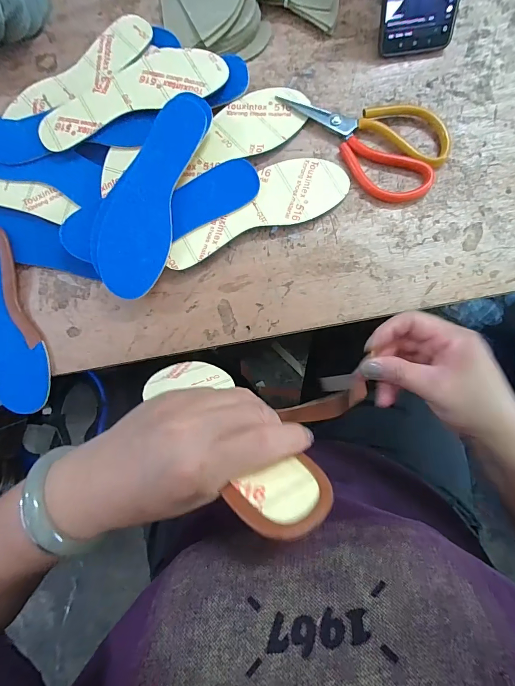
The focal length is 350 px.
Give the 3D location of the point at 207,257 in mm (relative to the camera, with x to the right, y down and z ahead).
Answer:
(-54, -93, 379)

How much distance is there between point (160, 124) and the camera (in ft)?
1.207

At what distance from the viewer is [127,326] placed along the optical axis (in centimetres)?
38.7

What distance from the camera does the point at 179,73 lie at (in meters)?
0.383

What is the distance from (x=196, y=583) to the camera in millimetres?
196

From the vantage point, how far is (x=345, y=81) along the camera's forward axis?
15.66 inches

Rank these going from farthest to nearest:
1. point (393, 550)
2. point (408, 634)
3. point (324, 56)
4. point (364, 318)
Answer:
point (324, 56) > point (364, 318) > point (393, 550) > point (408, 634)

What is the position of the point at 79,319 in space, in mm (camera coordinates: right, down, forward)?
(-201, -28, 396)

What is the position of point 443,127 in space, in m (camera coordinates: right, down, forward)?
(0.196, -0.227, 0.362)

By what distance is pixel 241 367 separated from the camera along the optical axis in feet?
3.516

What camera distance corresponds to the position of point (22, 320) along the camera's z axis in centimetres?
39.8

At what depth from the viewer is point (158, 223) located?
367mm

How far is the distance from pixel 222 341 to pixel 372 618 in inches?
10.28

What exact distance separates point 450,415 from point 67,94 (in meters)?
0.509

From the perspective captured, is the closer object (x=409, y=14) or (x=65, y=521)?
(x=65, y=521)

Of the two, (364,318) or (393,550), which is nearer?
(393,550)

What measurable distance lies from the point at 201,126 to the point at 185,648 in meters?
0.430

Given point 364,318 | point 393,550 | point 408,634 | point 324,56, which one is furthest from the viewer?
point 324,56

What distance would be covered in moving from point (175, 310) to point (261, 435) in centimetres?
23.2

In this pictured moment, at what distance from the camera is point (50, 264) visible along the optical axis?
0.401 m

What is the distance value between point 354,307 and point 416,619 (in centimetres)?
25.9

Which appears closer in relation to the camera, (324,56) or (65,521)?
(65,521)

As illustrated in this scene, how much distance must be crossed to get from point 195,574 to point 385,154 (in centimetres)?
42.0
